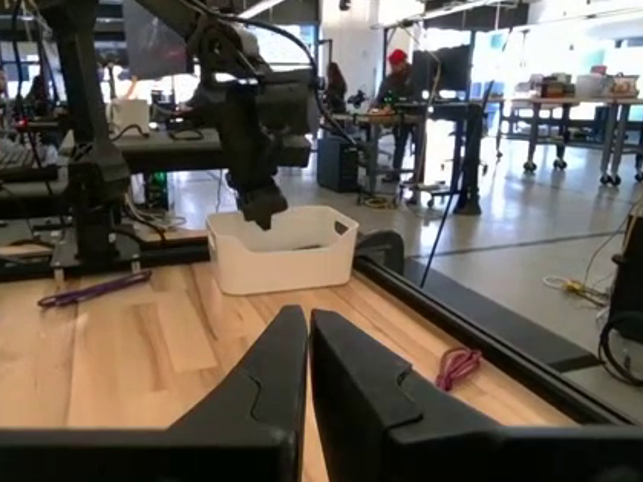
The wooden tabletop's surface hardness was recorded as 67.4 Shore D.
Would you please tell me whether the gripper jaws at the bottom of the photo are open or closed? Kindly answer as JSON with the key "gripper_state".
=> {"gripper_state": "closed"}
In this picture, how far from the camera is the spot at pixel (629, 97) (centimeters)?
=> 481.0 cm
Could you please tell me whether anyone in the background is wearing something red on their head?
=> Yes, a person in the background is wearing a red hat.
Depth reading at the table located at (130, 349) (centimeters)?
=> 49.6 cm
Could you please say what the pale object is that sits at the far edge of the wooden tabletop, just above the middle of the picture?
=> A white plastic bin
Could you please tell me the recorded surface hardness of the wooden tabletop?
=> The recorded surface hardness of the wooden tabletop is 67.4 Shore D.
